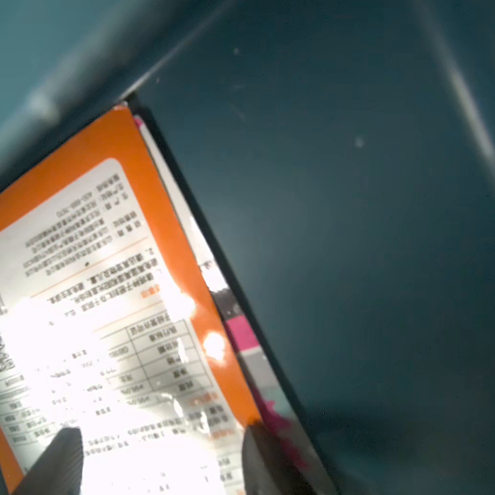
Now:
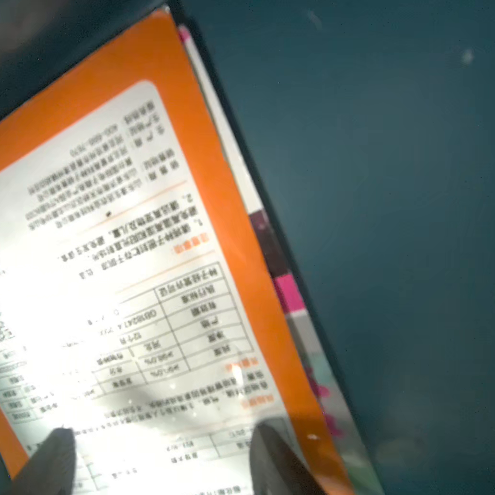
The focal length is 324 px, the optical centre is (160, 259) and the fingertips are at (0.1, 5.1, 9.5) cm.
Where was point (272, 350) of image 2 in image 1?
[228, 386]
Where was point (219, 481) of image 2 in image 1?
out of view
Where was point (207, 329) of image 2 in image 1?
[172, 365]
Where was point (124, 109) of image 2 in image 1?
[96, 180]
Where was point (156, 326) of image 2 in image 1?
[128, 361]
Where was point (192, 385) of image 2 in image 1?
[162, 416]
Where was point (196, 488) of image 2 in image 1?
out of view
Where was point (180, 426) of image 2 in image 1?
[154, 455]
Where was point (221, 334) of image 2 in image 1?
[184, 371]
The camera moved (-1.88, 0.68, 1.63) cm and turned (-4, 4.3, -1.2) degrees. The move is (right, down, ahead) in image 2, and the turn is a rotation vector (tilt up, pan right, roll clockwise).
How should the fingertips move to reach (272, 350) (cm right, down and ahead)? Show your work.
Match in image 1: (228, 386)
Lens distortion: small
With the camera's turn undone = (228, 386) rotated by (4, -4.3, 1.2) degrees = (199, 360)
Disparity in x = 199 − 272 = -73 px
Pixels from centre = 199 − 160 = 39 px
Depth = (focal length × move right − pixels from centre × move ahead) / disparity = (324 × (-1.88) − 39 × 1.63) / (-73) = (-609.12 − 63.57) / (-73) = -672.69 / (-73) = 9.2 cm
Right of the camera ≈ 3.2 cm
Down from the camera ≈ 2.4 cm
From the fingertips = (right, down, depth) − fingertips = (3.2, 2.4, 9.2) − (0.1, 5.1, 9.5) = (3.1, -2.7, -0.3) cm
Would closing now pinch that exact spot? no
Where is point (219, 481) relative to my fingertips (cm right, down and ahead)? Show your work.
Match in image 1: out of view, so can't triangulate
Estimated depth ≈ 9.5 cm
Right of the camera ≈ 1.7 cm
Down from the camera ≈ 6.1 cm
From the fingertips = (right, down, depth) − fingertips = (1.7, 6.1, 9.5) − (0.1, 5.1, 9.5) = (1.6, 1.0, 0.0) cm
Would closing now pinch that exact spot? yes
